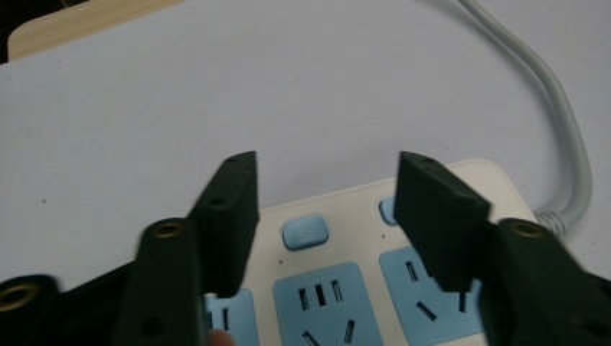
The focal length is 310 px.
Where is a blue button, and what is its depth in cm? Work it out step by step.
Location: (306, 229)
Endpoints: (284, 237), (326, 227)
Apparent span = √((326 - 284)² + (237 - 227)²) = 43 px
Real span ≈ 1.8 cm
Depth = focal length · real span / apparent span = 310 · 1.8 / 43 = 13.0 cm
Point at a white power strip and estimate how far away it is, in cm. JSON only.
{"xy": [363, 238], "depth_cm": 12.5}
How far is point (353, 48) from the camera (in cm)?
22.4
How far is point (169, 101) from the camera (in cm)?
21.3
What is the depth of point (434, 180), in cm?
8.4
